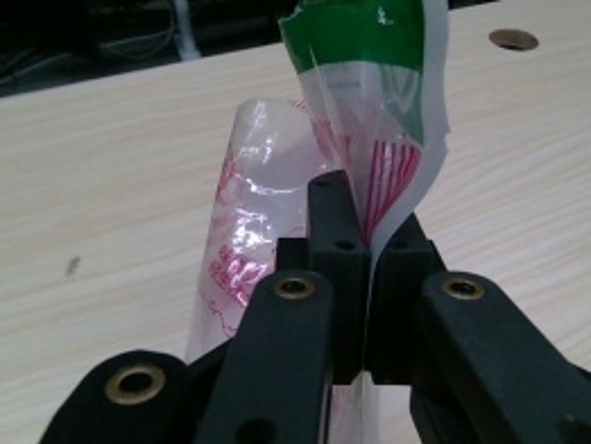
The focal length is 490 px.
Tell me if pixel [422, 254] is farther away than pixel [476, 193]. No
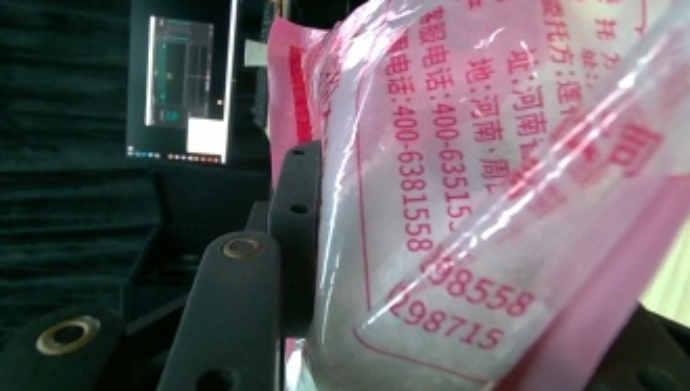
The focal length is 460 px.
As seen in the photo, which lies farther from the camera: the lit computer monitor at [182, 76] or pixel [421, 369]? The lit computer monitor at [182, 76]
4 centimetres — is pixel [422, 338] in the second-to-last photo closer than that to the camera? No
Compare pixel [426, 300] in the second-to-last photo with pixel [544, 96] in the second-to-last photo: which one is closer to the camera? Pixel [426, 300] in the second-to-last photo
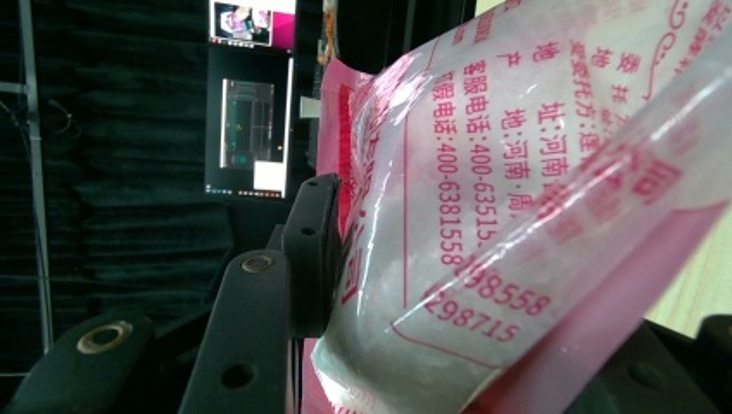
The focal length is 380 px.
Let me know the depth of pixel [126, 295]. 206.8 centimetres
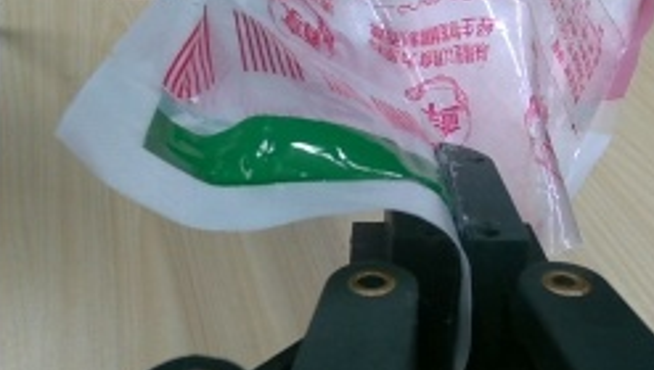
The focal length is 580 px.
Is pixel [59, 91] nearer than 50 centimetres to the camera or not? Yes
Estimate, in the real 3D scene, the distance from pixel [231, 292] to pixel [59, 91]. 17.2 centimetres
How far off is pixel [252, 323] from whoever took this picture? 26.5 centimetres
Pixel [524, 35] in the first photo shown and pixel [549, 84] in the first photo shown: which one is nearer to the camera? Pixel [549, 84] in the first photo shown
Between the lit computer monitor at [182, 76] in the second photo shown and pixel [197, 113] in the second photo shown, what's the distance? 14.3 centimetres
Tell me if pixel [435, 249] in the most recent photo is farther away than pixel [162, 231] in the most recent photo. No
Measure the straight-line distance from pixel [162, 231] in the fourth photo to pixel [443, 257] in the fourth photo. 23.2 centimetres
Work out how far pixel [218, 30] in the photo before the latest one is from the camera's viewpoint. 165.7 centimetres
